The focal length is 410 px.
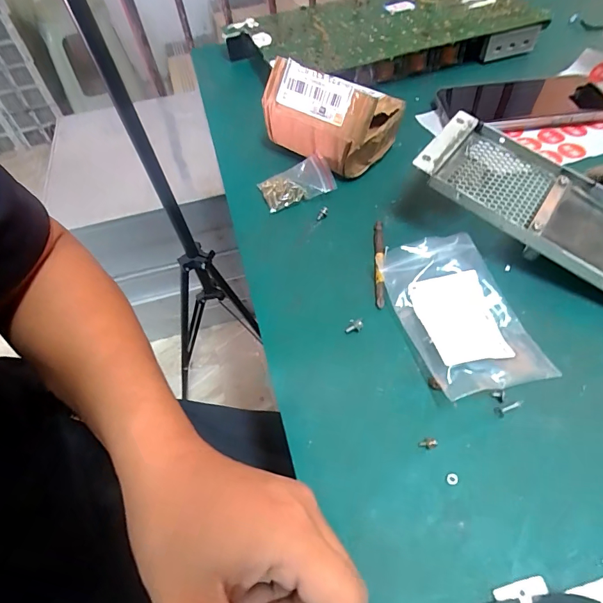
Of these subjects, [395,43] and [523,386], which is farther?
[395,43]

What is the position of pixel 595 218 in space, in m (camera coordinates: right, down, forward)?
(0.219, -0.062, 0.304)

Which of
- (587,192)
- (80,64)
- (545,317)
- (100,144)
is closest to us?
(545,317)

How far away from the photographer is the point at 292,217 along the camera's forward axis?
1.206 feet

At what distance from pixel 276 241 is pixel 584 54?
446 mm

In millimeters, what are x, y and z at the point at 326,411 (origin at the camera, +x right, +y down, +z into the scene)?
(15, 69, 257)

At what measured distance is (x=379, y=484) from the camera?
23.2 cm

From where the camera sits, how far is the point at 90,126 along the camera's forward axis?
107.9cm

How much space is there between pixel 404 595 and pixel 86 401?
0.201 metres

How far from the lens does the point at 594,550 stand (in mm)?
207

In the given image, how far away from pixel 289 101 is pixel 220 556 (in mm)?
353

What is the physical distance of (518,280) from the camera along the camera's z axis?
0.310 metres

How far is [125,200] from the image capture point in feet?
3.778

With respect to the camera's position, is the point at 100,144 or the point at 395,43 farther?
the point at 100,144

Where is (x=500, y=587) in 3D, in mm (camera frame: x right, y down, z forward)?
(96, 139, 200)

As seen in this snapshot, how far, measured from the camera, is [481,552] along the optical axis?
0.210m

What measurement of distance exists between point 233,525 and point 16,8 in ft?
8.079

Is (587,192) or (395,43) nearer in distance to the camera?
(587,192)

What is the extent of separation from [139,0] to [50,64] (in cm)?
100.1

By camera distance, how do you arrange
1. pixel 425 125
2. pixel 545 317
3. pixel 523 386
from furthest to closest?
pixel 425 125
pixel 545 317
pixel 523 386

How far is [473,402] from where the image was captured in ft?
0.837

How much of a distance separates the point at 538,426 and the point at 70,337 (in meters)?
0.291

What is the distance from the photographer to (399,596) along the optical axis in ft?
0.665
